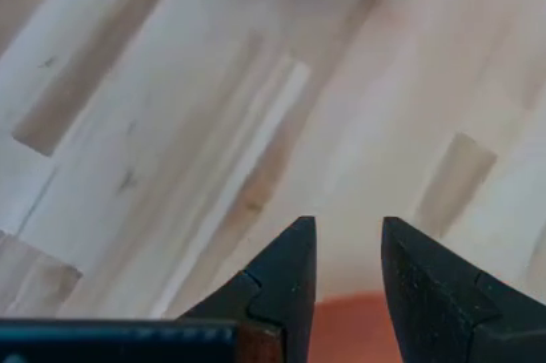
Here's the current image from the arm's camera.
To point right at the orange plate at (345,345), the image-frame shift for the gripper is down.
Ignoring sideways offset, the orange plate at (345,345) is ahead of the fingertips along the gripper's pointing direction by 9 cm.
